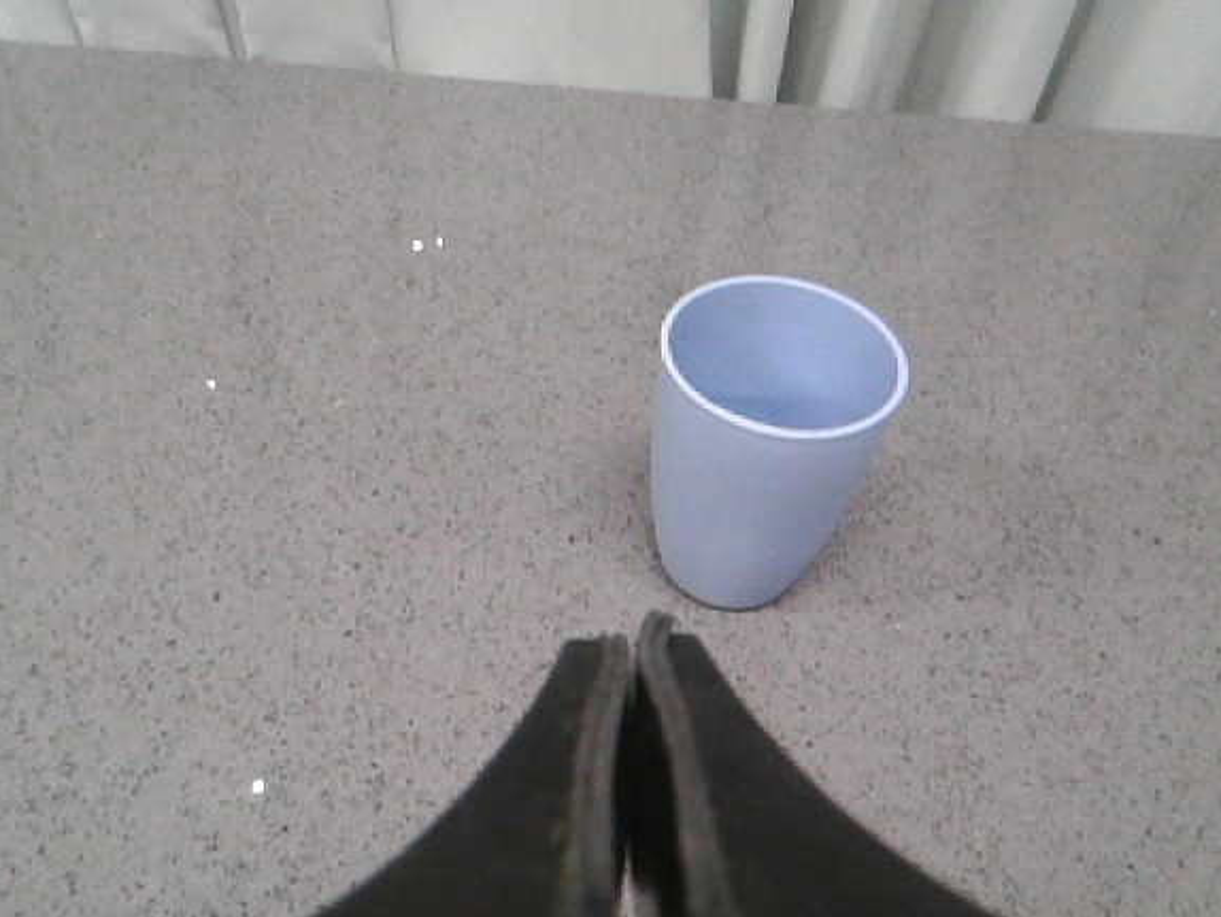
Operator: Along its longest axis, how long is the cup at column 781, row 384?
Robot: 11.7 cm
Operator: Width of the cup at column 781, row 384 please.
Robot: 7.0 cm
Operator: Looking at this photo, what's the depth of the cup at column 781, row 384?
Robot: 38.0 cm
